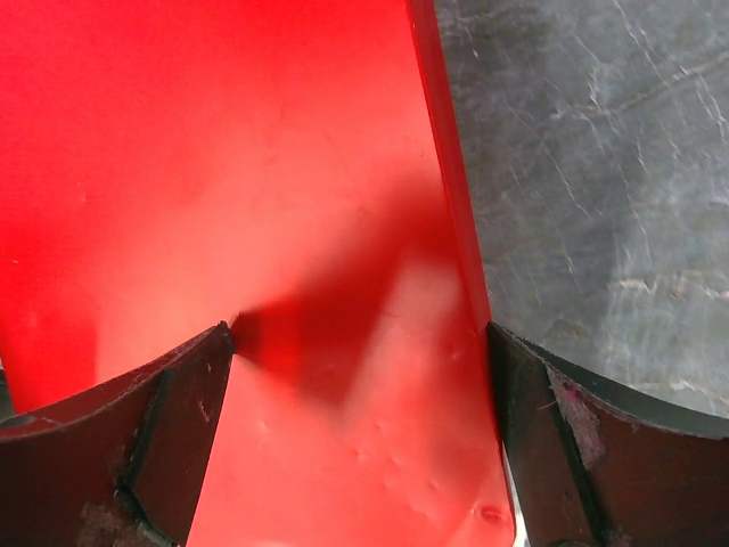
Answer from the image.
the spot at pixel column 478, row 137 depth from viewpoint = 17.2 centimeters
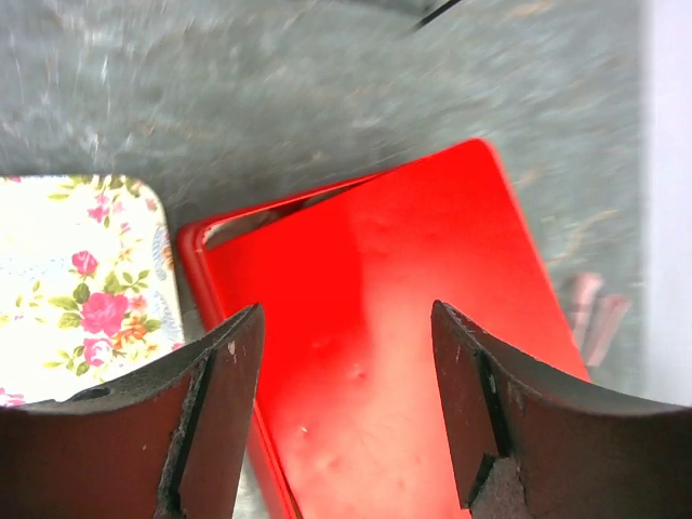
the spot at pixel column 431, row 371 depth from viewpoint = 26.6 centimeters
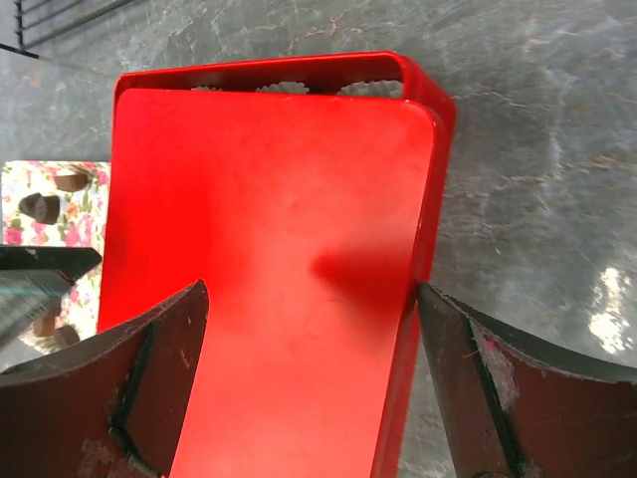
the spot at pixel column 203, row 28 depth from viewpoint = 28.8 centimeters
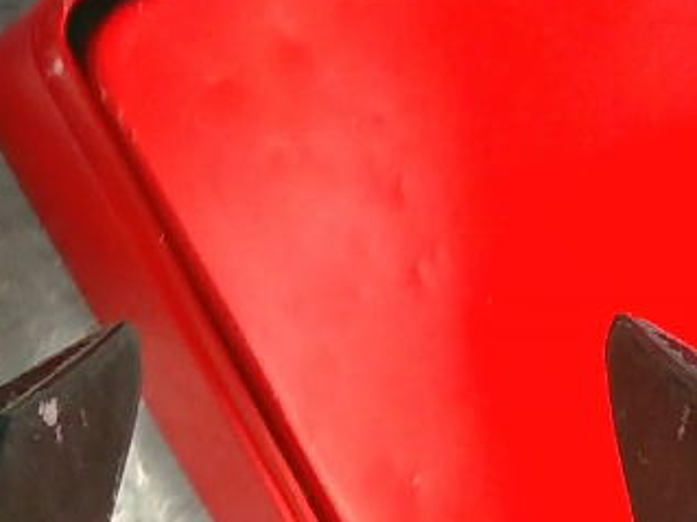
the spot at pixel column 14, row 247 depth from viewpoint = 21.7 centimeters
